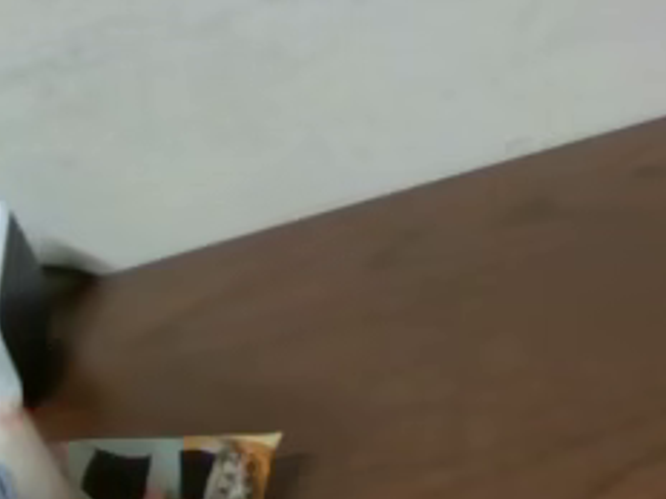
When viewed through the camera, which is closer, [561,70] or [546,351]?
[546,351]

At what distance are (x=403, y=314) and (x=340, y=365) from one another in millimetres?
46

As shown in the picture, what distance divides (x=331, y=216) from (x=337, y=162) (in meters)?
0.04

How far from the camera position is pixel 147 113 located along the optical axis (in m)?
0.58

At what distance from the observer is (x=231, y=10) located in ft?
1.83

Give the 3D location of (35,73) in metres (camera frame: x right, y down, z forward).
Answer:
(-0.176, -0.104, 0.574)

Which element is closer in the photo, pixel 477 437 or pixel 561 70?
pixel 477 437

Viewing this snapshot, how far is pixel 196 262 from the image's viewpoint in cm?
60.2

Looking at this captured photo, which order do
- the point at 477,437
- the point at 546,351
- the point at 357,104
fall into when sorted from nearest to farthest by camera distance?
the point at 477,437 → the point at 546,351 → the point at 357,104

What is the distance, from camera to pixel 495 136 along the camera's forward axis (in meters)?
0.59

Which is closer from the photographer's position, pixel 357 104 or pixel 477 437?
pixel 477 437

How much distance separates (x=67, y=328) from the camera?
57.3 cm

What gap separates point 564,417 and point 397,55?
28.2cm

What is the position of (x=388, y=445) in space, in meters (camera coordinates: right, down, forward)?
(0.024, 0.082, 0.380)

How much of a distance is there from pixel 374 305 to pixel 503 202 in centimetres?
11.4

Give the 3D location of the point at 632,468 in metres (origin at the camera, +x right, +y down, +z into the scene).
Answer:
(0.108, 0.079, 0.326)

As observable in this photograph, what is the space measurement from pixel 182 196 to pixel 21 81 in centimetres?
11.6

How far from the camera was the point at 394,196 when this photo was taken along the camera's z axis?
597 millimetres

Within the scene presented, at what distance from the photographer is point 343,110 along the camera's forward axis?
0.58 m

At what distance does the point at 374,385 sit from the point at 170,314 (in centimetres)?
17.0

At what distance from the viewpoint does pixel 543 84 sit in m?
0.58

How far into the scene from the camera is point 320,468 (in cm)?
38.1

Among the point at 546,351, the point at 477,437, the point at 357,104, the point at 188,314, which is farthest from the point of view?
the point at 357,104
